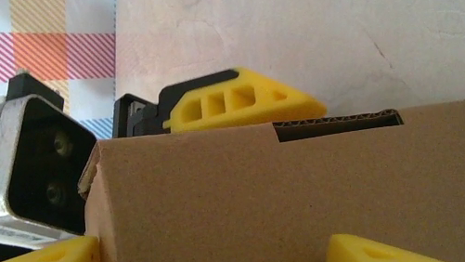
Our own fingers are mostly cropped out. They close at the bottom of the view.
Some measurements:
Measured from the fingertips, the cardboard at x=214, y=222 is 1.1 cm away.
